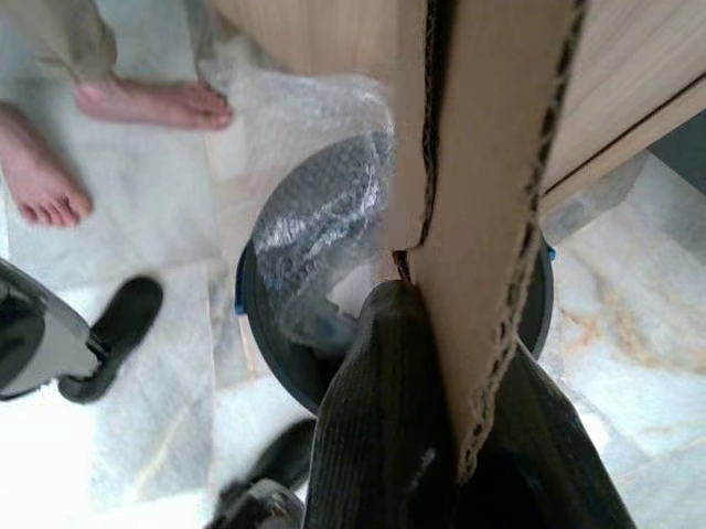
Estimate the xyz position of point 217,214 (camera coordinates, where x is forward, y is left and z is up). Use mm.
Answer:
(695, 211, 74)

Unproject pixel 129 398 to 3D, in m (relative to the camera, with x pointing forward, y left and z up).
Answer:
(0.634, 0.319, -0.195)

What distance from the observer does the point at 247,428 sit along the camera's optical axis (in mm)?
634

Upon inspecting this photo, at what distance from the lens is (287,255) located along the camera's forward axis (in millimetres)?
428

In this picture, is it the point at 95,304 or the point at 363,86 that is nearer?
the point at 363,86

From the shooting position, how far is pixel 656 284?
70.9 cm

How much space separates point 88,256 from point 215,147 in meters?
0.255

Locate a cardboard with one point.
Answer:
(485, 197)

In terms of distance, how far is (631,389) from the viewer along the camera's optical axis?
2.220 feet

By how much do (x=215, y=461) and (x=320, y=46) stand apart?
0.565m

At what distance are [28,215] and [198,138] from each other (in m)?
0.277

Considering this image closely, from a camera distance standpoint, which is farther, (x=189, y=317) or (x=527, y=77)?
(x=189, y=317)

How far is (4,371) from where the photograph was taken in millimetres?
378

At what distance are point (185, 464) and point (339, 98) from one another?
532 millimetres

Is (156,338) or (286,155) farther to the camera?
(156,338)

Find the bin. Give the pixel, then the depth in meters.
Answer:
(259, 331), 0.410 meters

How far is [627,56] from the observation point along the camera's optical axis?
0.910 ft

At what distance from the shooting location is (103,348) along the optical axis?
60.0cm

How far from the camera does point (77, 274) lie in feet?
2.184
